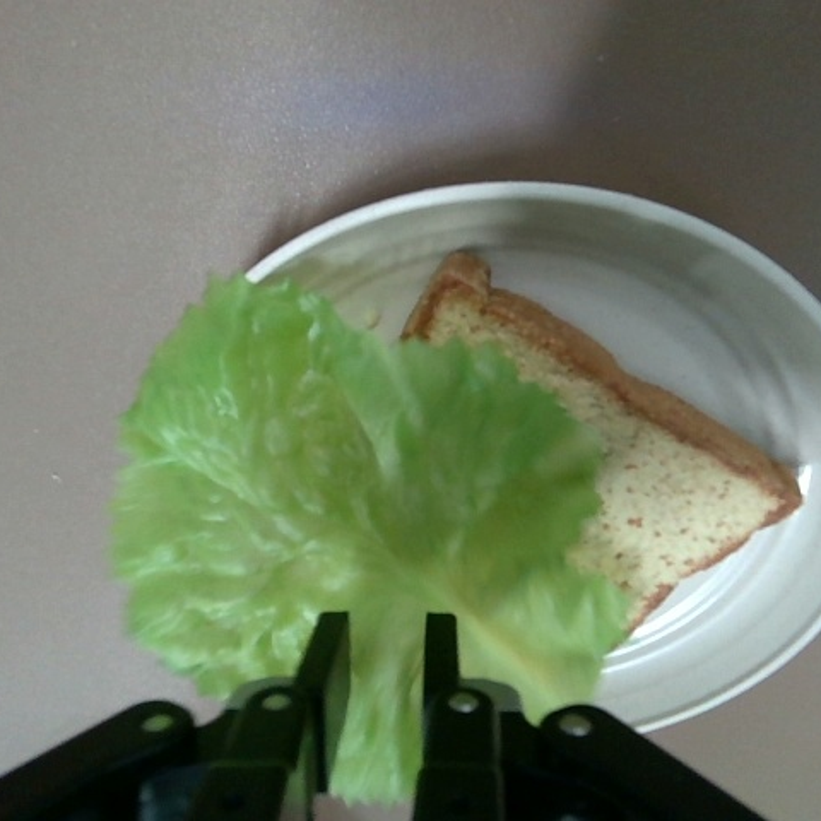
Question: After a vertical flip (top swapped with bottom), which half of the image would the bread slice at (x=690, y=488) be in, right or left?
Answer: Right

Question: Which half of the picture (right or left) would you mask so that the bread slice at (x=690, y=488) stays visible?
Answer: Left

